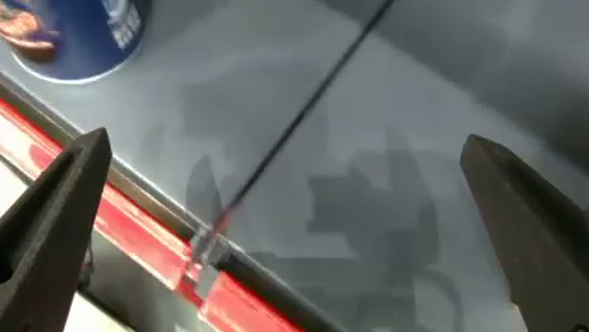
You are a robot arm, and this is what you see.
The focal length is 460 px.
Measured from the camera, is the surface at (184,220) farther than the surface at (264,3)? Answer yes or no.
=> no
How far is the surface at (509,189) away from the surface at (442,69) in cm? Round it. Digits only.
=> 15
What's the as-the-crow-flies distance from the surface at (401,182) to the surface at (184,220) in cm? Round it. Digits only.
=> 10
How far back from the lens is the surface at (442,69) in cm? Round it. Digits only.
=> 24
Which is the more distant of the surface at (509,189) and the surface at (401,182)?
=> surface at (401,182)
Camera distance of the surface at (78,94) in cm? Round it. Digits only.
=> 21
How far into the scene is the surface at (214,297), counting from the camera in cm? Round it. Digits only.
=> 20
